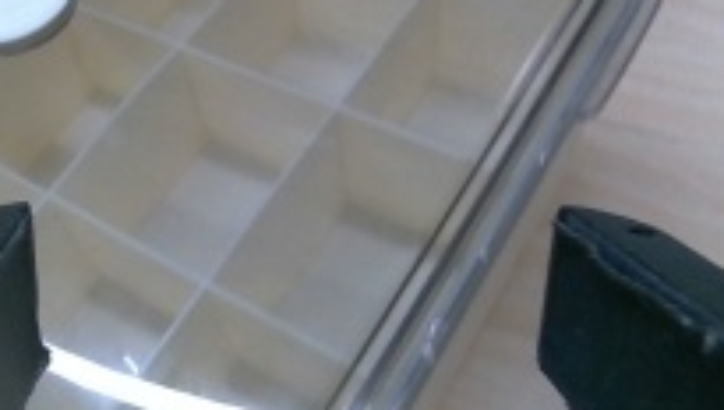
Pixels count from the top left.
z offset point <679, 132> from point <683, 249> ... 0.172 m
dist point <358, 178> to point <683, 249> ... 0.149 m
front-most of point <248, 316>, point <33, 150> ... point <248, 316>
point <358, 178> depth value ... 0.237 m
farther target (point <238, 90>, point <669, 341>) ... point <238, 90>
